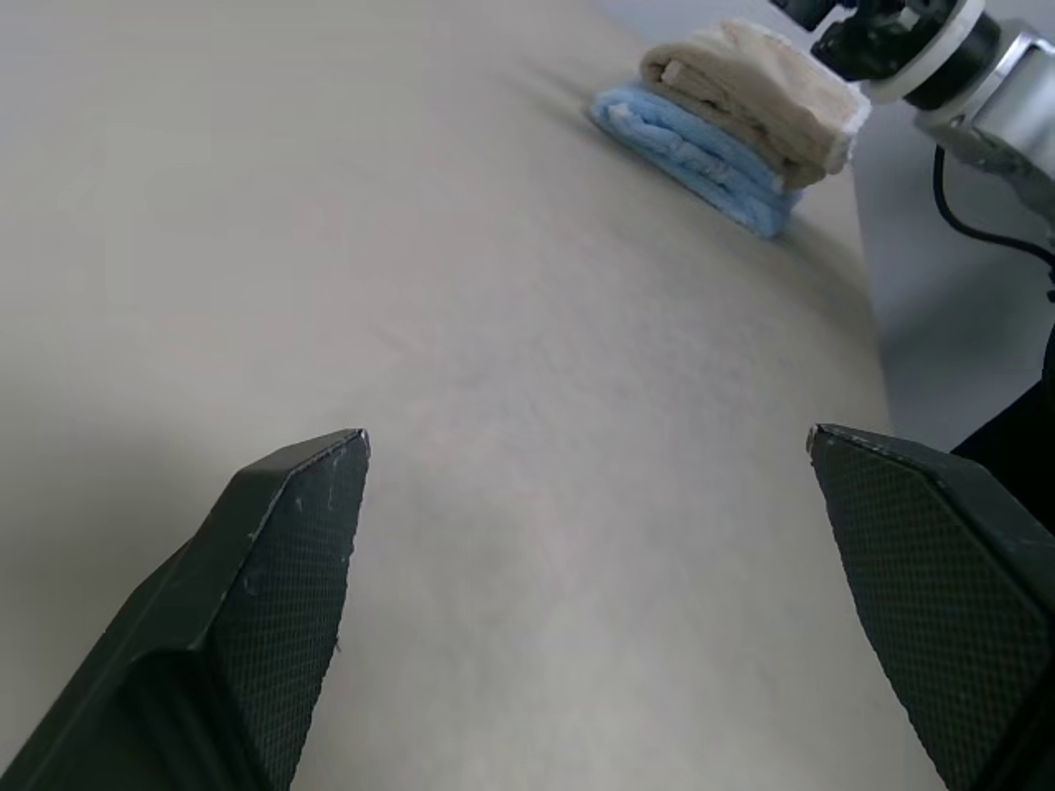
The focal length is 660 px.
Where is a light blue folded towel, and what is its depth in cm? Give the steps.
Position in the image: (693, 145)
Endpoints: (605, 91), (788, 217)
Span in pixels = sqrt((788 - 605)**2 + (217 - 91)**2) = 222 px
True span ~ 15.1 cm
Depth = focal length * true span / span in pixels = 660 * 15.1 / 222 = 44.9 cm
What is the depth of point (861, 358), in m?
0.370
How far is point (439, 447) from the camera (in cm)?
20.0
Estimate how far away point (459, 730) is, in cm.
14.7
